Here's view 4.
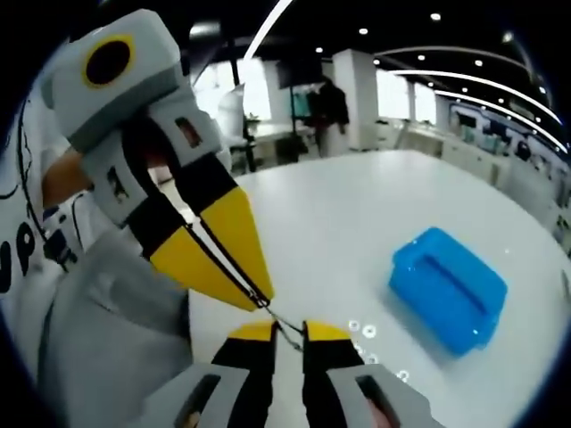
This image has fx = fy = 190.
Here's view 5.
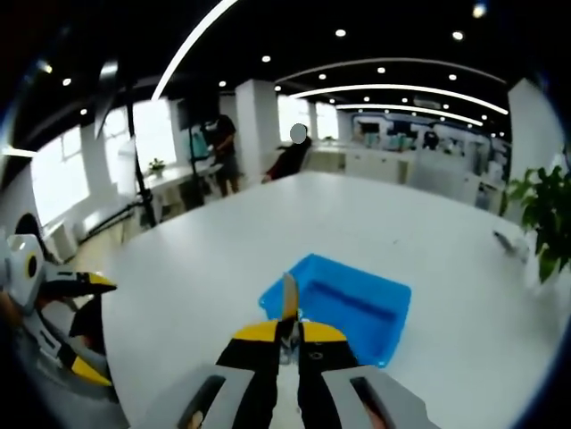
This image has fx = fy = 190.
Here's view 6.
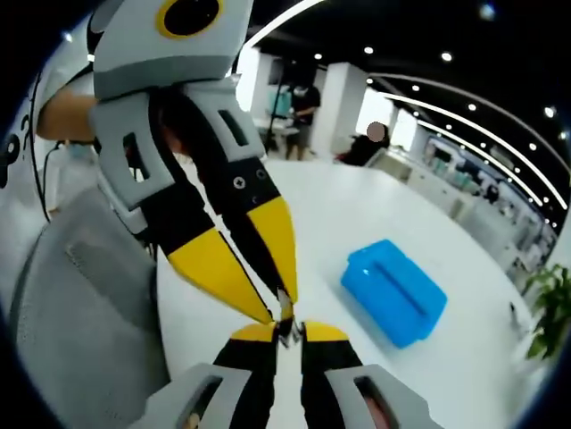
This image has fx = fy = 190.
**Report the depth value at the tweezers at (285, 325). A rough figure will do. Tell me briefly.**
About 0.09 m from the camera.

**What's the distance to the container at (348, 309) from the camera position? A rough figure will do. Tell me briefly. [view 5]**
Roughly 0.25 m from the viewpoint.

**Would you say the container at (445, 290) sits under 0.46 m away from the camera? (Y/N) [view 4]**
Y.

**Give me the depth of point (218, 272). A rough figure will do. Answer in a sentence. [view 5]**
It's roughly 0.35 m from the lens.

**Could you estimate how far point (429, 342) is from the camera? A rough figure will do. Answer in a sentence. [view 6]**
The camera is 0.20 m from point (429, 342).

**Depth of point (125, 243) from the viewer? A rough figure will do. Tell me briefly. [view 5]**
Roughly 0.48 m.

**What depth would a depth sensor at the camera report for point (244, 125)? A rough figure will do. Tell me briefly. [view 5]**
Around 3.53 m.

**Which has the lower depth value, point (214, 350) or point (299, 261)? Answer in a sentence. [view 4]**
Pretty sure it's point (214, 350).

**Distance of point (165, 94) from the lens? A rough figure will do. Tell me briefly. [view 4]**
About 0.07 m from the camera.

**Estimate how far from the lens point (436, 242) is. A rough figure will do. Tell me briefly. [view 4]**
0.23 m, roughly.

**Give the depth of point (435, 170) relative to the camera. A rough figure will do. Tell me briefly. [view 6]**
Estimated at 3.68 m.

